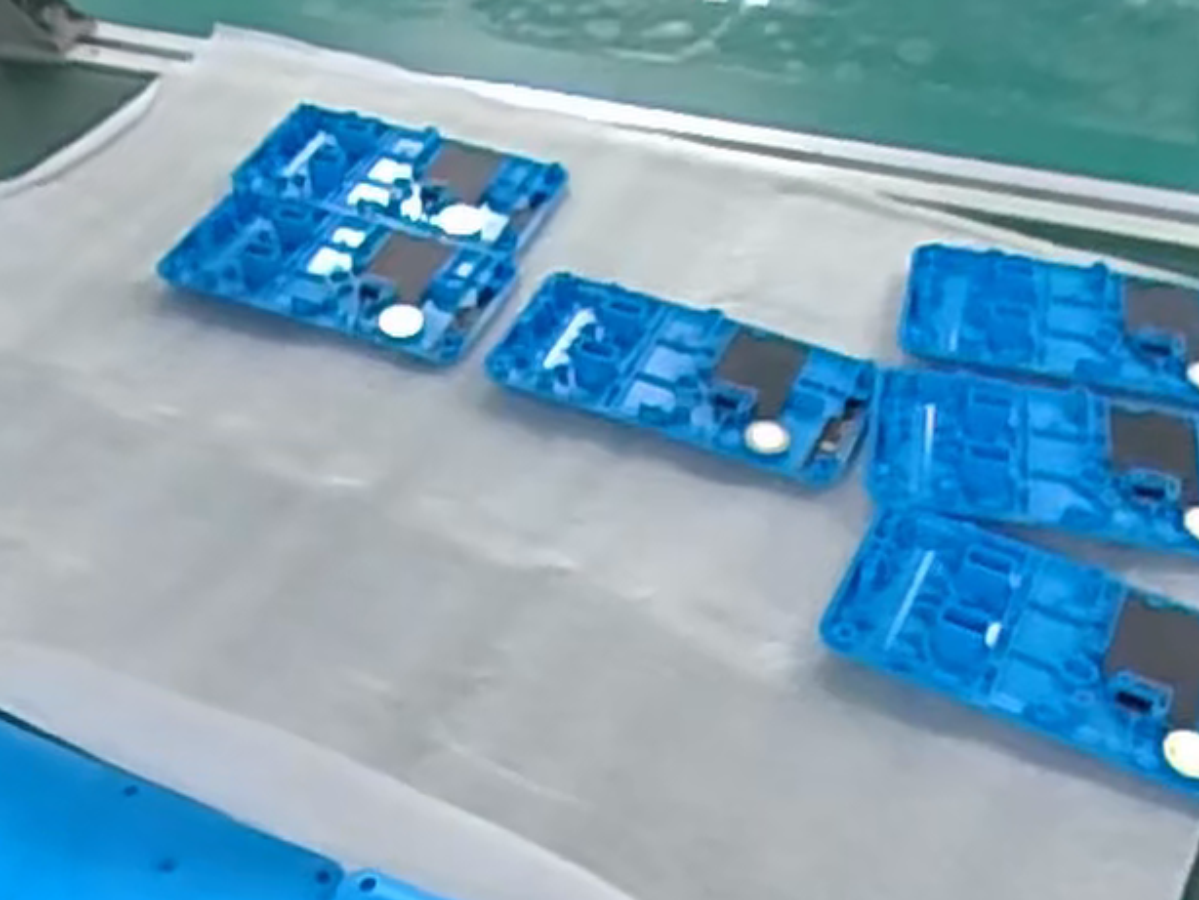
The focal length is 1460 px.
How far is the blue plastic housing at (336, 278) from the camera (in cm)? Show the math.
Edge pixels: (183, 235), (488, 314)
True size ≈ 12.9 cm
Size in pixels = √((488 - 183)² + (314 - 235)²) = 315 px
Distance from the camera = focal length × true size / size in pixels = 1460 × 12.9 / 315 = 59.8 cm
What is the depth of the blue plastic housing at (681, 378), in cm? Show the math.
Edge pixels: (511, 322), (863, 436)
True size ≈ 13.7 cm
Size in pixels = √((863 - 511)² + (436 - 322)²) = 370 px
Distance from the camera = focal length × true size / size in pixels = 1460 × 13.7 / 370 = 54.1 cm
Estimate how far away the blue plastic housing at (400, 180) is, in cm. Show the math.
Edge pixels: (257, 144), (551, 213)
True size ≈ 13.2 cm
Size in pixels = √((551 - 257)² + (213 - 144)²) = 302 px
Distance from the camera = focal length × true size / size in pixels = 1460 × 13.2 / 302 = 63.8 cm
